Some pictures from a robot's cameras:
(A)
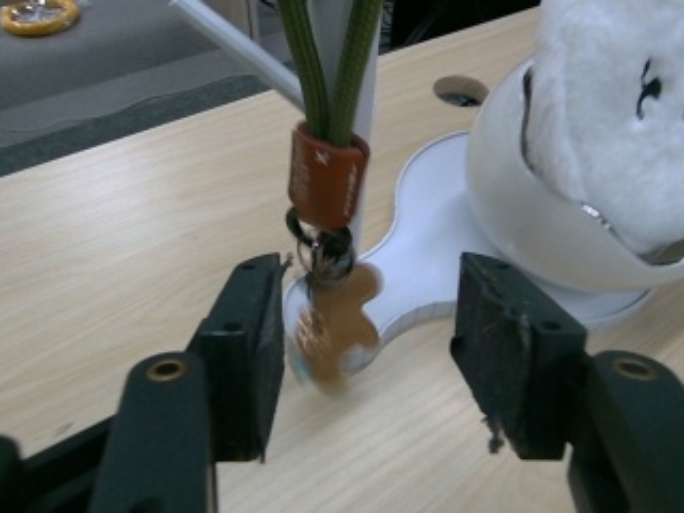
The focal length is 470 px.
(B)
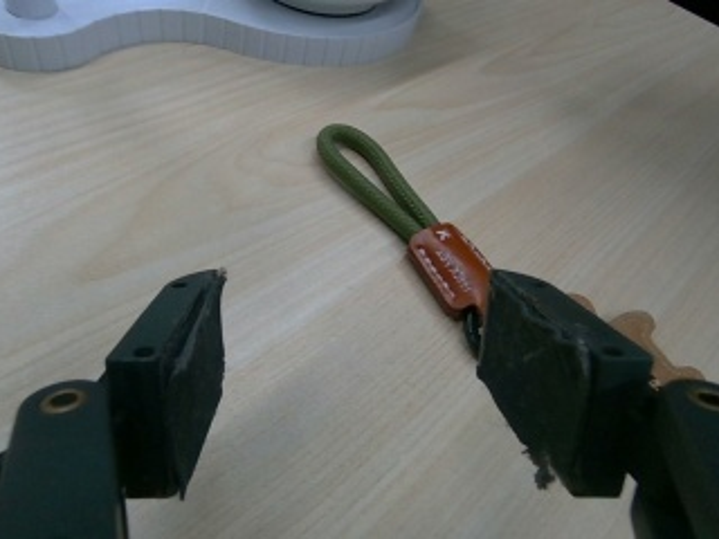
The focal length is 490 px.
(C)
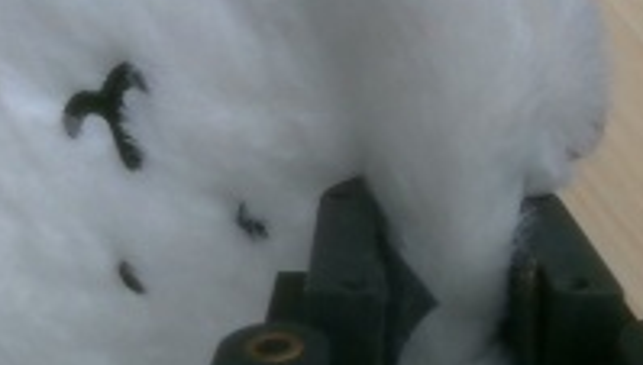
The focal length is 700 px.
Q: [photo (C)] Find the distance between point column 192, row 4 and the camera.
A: around 101mm
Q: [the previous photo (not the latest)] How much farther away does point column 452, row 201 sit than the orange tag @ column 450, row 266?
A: around 39mm
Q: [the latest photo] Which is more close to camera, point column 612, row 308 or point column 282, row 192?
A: point column 612, row 308
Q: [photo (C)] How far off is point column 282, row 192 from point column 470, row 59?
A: around 30mm
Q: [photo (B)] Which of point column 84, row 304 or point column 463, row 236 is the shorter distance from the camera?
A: point column 84, row 304
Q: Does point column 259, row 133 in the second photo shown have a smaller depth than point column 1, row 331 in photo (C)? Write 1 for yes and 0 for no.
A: 0
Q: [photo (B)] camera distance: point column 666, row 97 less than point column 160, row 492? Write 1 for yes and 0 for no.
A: 0
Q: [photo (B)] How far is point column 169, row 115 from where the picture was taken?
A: around 197mm
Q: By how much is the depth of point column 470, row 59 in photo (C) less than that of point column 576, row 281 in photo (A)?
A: 147mm
